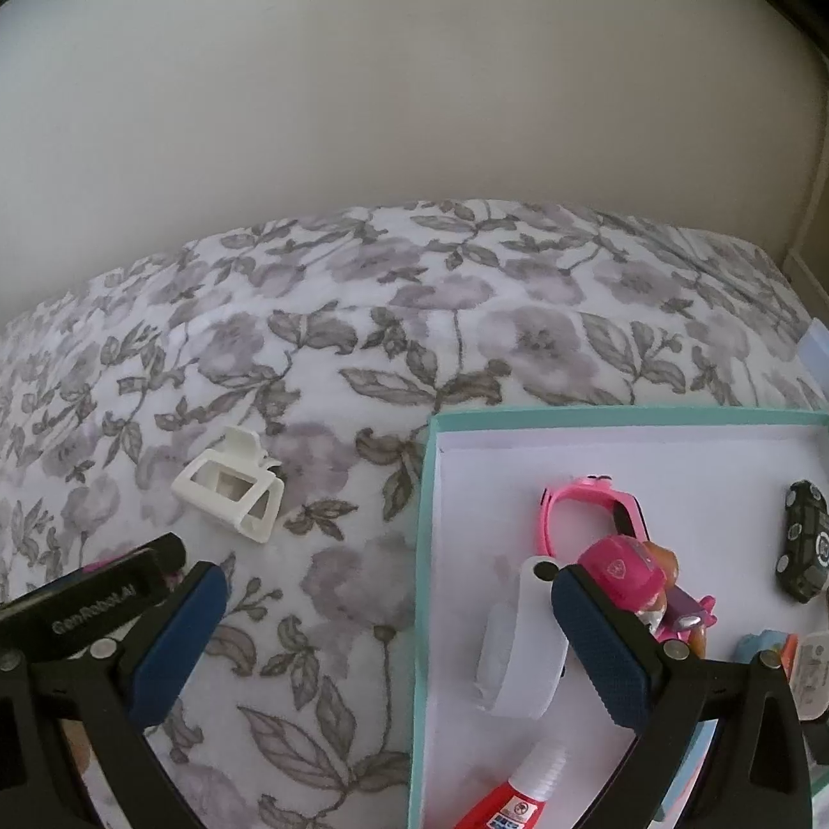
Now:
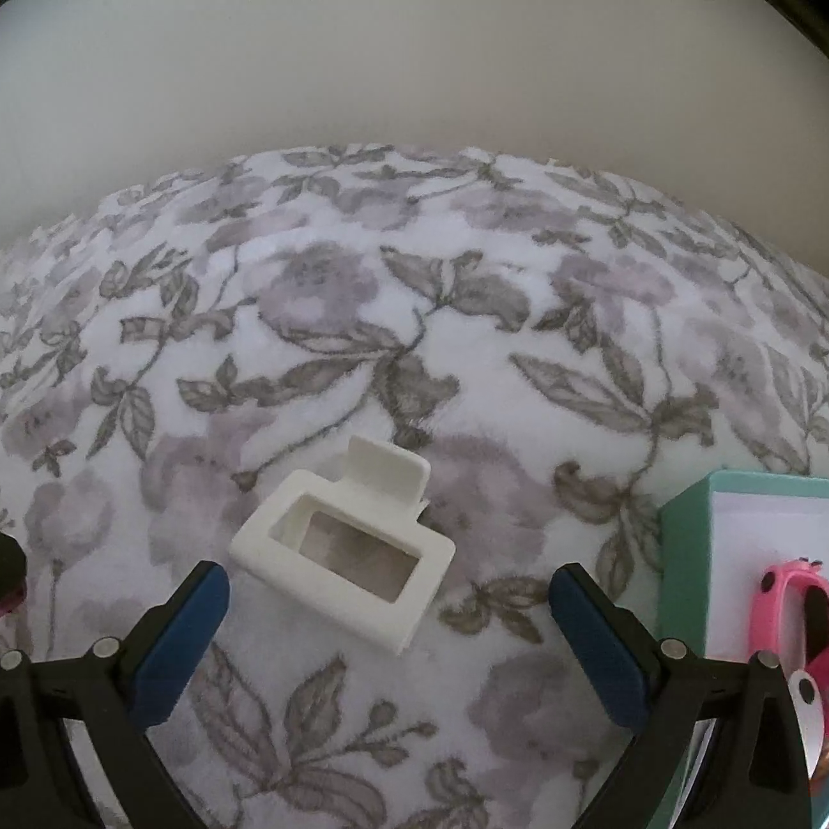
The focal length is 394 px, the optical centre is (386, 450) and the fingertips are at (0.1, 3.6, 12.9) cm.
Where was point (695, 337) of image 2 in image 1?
[493, 325]
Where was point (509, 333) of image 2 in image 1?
[344, 354]
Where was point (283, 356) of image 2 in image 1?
[211, 392]
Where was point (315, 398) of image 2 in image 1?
[225, 414]
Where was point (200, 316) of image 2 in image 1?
[166, 374]
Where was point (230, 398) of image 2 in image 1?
[183, 421]
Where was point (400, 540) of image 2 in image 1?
[249, 476]
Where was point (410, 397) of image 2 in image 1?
[272, 405]
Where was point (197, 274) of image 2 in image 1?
[163, 345]
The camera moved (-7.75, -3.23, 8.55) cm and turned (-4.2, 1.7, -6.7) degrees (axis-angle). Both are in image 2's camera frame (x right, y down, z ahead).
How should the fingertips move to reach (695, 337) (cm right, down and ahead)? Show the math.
In image 1: (493, 325)
Lens distortion: too large to triangulate
Estimated depth ≈ 14.2 cm
Right of the camera ≈ 15.1 cm
Down from the camera ≈ -5.5 cm
Offset = (right, down, depth) − fingertips = (15.1, -5.5, 14.2) − (0.1, 3.6, 12.9) = (15.0, -9.1, 1.3) cm
Between the fingers? no
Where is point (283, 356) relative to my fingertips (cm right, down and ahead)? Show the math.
In image 1: (211, 392)
Lens distortion: too large to triangulate
Estimated depth ≈ 15.4 cm
Right of the camera ≈ -4.2 cm
Down from the camera ≈ -3.8 cm
Offset = (right, down, depth) − fingertips = (-4.2, -3.8, 15.4) − (0.1, 3.6, 12.9) = (-4.3, -7.4, 2.5) cm
Between the fingers? no
